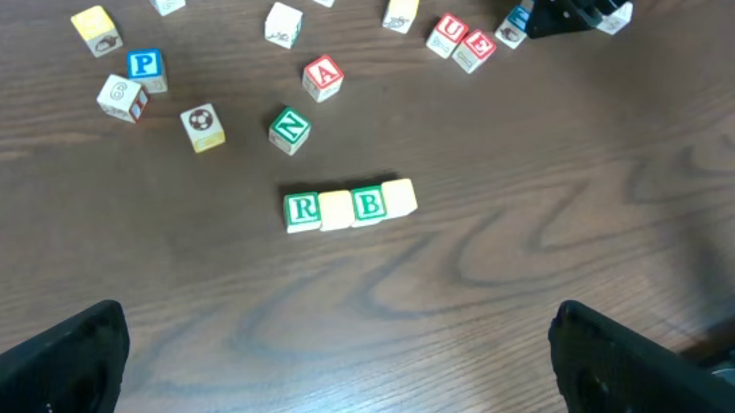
Should the TCP slide left or right to align with the plain block at (202, 124)?
A. left B. right
=> A
How far forward of the tool tip is the plain block at (202, 124), along the tool axis?
A. 19.8 cm B. 30.7 cm C. 47.5 cm D. 73.6 cm
=> B
How far forward, along the gripper's axis, is the pale yellow-faced cube at (336, 201) from the tips of the jaws?
A. 27.5 cm B. 16.1 cm C. 46.9 cm
=> A
